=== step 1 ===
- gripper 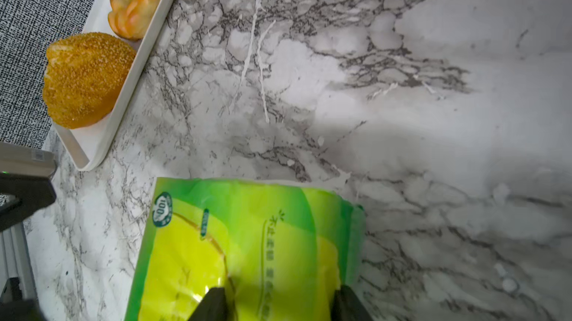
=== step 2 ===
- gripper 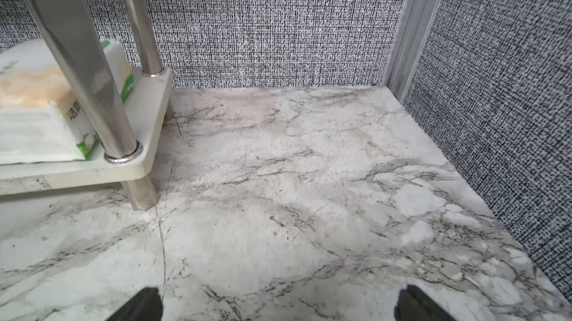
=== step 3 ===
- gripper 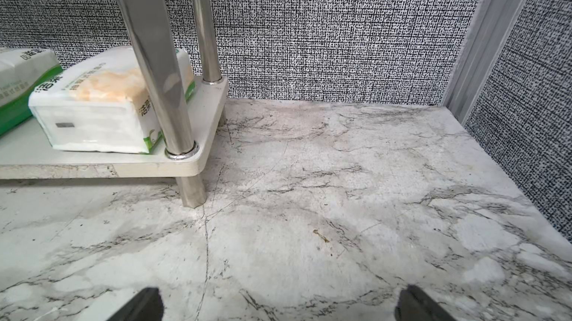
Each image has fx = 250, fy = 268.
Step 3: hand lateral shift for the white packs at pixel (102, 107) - Left by 145 mm.
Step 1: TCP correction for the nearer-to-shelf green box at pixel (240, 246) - Left by 14 mm and up by 23 mm.
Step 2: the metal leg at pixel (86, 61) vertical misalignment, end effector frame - Up by 69 mm.
